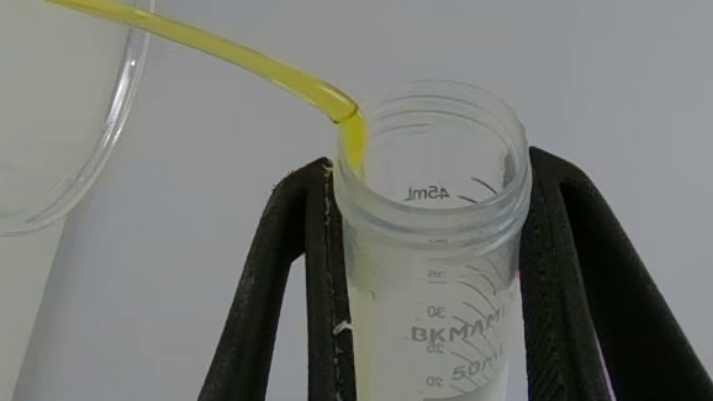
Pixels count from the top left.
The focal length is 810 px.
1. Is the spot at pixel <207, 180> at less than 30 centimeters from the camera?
no
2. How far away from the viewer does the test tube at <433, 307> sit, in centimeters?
15.8 centimeters from the camera.
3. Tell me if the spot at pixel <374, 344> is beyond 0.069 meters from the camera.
yes
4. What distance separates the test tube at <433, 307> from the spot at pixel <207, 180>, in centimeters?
About 25.6 centimeters.
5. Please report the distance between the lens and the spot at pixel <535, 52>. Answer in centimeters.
41.0 centimeters from the camera.
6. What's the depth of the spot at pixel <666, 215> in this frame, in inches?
The spot at pixel <666, 215> sits about 15.1 inches away.
